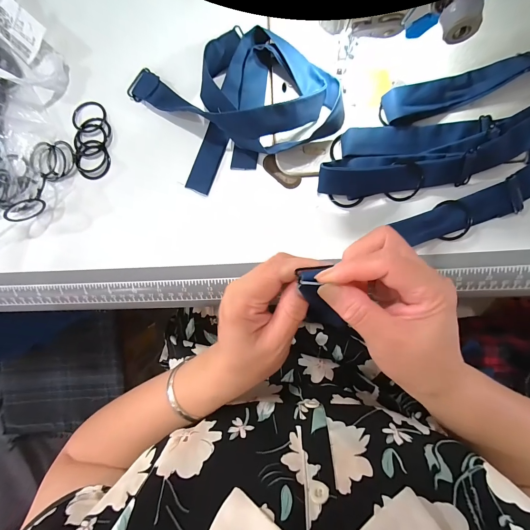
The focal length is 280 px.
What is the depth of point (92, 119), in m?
0.284
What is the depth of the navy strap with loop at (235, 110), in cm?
25.6
